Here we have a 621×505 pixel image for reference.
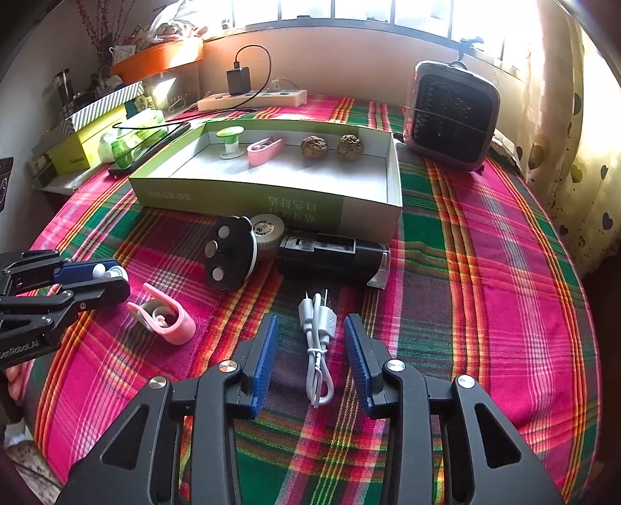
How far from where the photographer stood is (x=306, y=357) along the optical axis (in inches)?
4.62

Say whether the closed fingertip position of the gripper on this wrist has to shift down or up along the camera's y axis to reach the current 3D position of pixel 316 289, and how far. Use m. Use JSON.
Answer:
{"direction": "up", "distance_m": 0.019}

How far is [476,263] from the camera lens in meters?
0.16

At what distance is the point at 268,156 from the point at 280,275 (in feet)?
0.50

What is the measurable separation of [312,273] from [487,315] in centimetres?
12.5

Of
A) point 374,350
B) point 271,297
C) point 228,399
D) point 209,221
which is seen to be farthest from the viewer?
point 209,221

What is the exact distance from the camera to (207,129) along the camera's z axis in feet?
0.88

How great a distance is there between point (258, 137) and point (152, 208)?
15.4 cm

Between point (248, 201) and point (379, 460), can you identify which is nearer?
point (379, 460)

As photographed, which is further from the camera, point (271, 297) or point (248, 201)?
point (248, 201)

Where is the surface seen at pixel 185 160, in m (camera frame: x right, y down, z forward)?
(-0.152, -0.124, 0.248)

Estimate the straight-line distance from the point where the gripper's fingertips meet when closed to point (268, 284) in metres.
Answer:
0.04

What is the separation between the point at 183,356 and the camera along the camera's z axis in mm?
114

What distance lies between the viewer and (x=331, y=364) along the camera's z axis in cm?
11.5

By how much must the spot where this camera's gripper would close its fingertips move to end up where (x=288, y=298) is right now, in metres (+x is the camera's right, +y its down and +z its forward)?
(-0.013, -0.014, 0.011)

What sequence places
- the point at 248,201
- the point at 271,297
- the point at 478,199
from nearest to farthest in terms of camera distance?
the point at 271,297 < the point at 248,201 < the point at 478,199

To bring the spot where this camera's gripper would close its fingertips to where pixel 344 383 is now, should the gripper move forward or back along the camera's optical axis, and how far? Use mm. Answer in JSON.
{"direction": "back", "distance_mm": 21}

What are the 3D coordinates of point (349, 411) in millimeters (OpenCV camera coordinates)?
(20, 74, 99)

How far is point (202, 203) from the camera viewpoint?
175mm

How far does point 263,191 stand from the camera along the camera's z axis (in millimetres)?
153

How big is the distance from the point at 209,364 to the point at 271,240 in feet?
0.27

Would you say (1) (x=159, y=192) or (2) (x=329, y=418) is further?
(1) (x=159, y=192)

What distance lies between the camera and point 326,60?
426mm

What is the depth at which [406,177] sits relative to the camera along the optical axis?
231 millimetres

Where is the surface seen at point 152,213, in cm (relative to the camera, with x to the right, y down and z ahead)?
(-15.3, -4.6, 19.4)

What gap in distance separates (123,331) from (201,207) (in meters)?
0.12

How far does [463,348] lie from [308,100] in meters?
0.53
